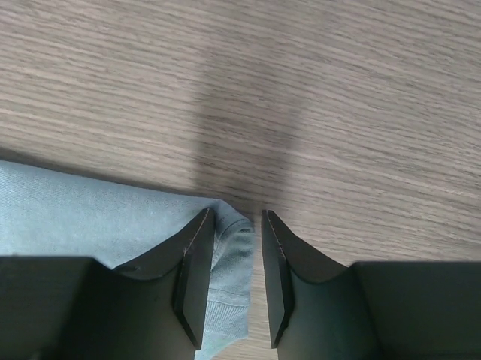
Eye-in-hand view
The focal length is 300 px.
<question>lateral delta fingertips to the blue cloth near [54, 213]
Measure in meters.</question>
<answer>0.092m to the left, roughly.</answer>
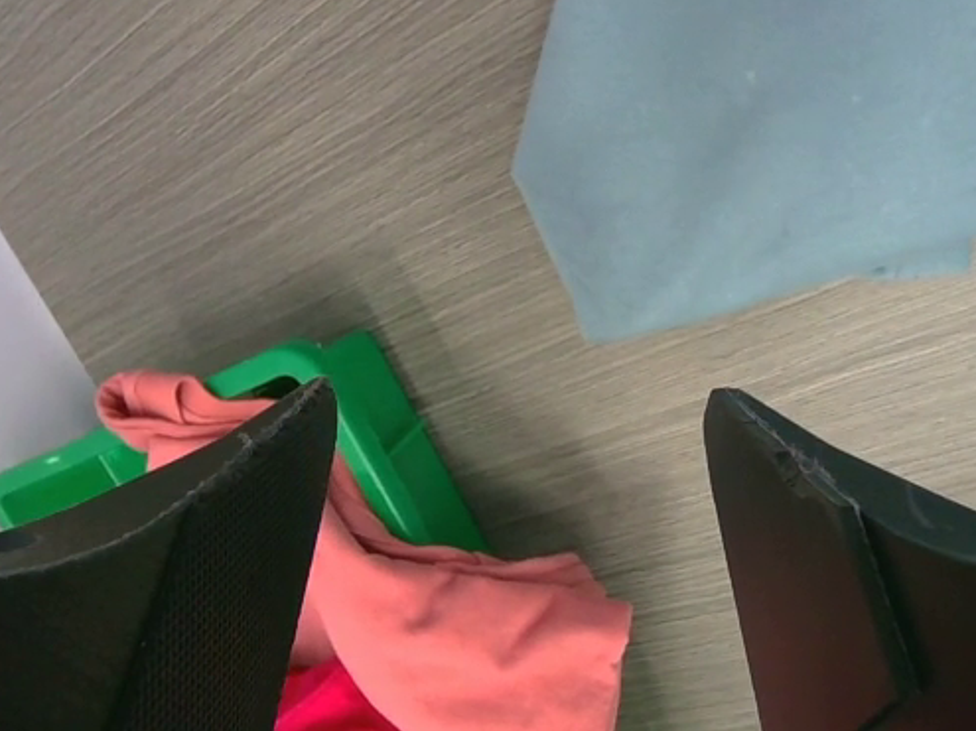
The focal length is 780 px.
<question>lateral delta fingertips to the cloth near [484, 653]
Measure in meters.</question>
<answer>0.019m to the left, roughly.</answer>
